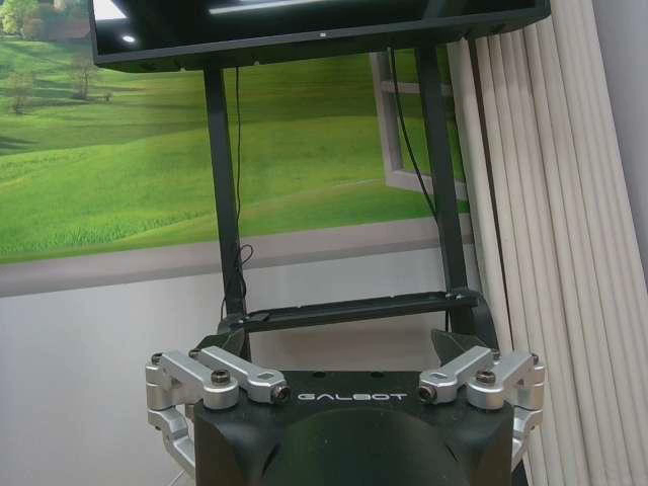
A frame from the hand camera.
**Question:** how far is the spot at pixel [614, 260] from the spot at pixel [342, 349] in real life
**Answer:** They're about 68.3 cm apart.

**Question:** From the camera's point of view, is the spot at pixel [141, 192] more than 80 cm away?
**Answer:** Yes.

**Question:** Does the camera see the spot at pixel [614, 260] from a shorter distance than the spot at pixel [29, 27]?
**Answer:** Yes.

